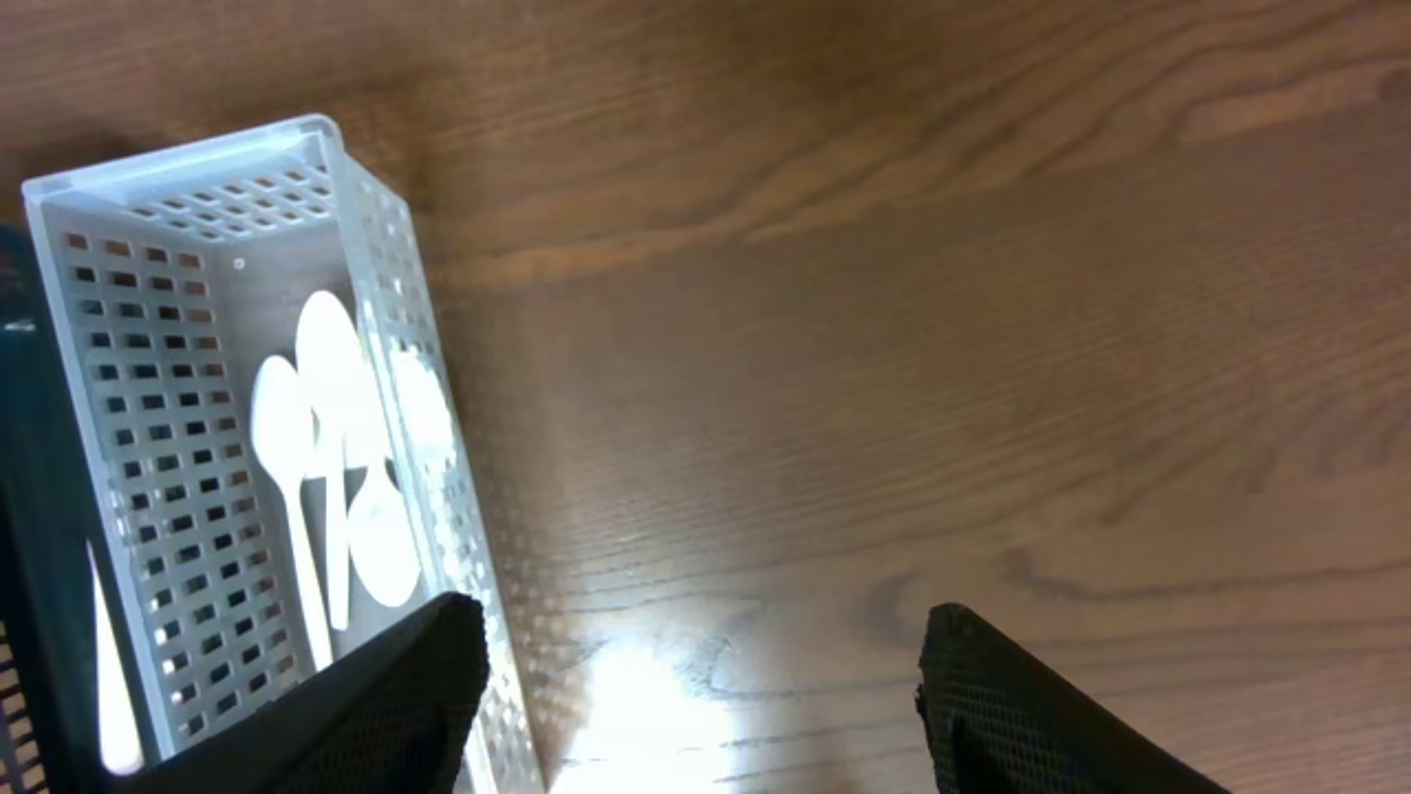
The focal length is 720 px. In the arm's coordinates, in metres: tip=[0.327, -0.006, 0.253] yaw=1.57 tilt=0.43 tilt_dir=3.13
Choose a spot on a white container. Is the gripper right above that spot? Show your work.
White container: pixel (192, 234)
Where the gripper would land: (700, 466)
Error right in the picture ≈ -0.240 m
Error up in the picture ≈ 0.111 m
Picture right, in the arm's axes = (cos(yaw), sin(yaw)) = (cos(1.57), sin(1.57)) = (0.001, 1.000)
Picture up, in the arm's axes = (-sin(yaw), cos(yaw)) = (-1.000, 0.001)
Move = error right × picture right + error up × picture up = -0.240 × (0.001, 1.000) + 0.111 × (-1.000, 0.001) = (-0.111, -0.240) m
New position = tip + move = (0.327, -0.006) + (-0.111, -0.240) = (0.216, -0.246) m
Length of the move = √((-0.111)² + (-0.240)²) = 0.264 m
Lined up (within 0.02 m)? 0.264 ≥ 0.02, so no
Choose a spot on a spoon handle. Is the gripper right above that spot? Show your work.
Spoon handle: pixel (305, 574)
Where the gripper would land: (700, 466)
Error right in the picture ≈ -0.199 m
Error up in the picture ≈ -0.055 m
Picture right, in the arm's axes = (cos(yaw), sin(yaw)) = (cos(1.57), sin(1.57)) = (0.001, 1.000)
Picture up, in the arm's axes = (-sin(yaw), cos(yaw)) = (-1.000, 0.001)
Move = error right × picture right + error up × picture up = -0.199 × (0.001, 1.000) + (-0.055) × (-1.000, 0.001) = (0.055, -0.199) m
New position = tip + move = (0.327, -0.006) + (0.055, -0.199) = (0.382, -0.205) m
Length of the move = √(0.055² + (-0.199)²) = 0.206 m
Lined up (within 0.02 m)? 0.206 ≥ 0.02, so no
